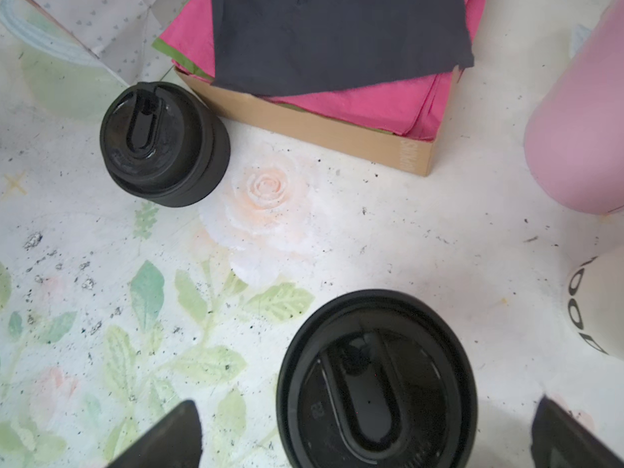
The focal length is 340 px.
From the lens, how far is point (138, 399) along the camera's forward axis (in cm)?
29.5

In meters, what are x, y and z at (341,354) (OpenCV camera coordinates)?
(0.013, 0.047, 0.141)

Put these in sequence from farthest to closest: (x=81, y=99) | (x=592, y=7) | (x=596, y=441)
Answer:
1. (x=81, y=99)
2. (x=592, y=7)
3. (x=596, y=441)

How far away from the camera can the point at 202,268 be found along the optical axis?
300 millimetres

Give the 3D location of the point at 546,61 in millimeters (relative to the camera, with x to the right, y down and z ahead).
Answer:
(201, -138, 254)

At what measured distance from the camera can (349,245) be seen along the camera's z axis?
0.27m

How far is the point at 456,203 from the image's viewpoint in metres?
0.26

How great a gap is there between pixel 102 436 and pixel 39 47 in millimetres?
354

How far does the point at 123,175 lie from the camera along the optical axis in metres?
0.28

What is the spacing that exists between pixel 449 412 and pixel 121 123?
0.29 m

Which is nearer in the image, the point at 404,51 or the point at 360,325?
the point at 360,325

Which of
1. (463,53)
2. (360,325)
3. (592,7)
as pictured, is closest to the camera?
(360,325)

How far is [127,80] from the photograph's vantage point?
324 mm

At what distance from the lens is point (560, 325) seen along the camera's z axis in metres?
0.22

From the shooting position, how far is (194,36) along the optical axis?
269 millimetres

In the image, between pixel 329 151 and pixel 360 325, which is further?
pixel 329 151

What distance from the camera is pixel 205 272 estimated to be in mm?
299

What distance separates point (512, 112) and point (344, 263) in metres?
0.18

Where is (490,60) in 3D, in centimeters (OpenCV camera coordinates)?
(15.6, -14.1, 26.7)

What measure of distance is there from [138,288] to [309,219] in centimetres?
15.3

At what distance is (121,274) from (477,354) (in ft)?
0.98

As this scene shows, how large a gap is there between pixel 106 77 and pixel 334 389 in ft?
1.19

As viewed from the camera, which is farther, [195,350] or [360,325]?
[195,350]
